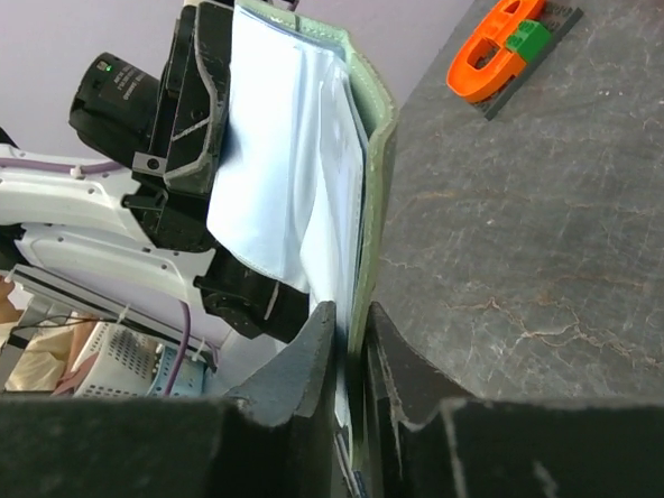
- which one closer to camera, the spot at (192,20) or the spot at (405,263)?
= spot at (192,20)
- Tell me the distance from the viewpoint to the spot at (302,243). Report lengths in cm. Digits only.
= 18.5
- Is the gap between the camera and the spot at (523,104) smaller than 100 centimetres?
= Yep
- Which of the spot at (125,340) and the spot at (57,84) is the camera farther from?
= spot at (125,340)
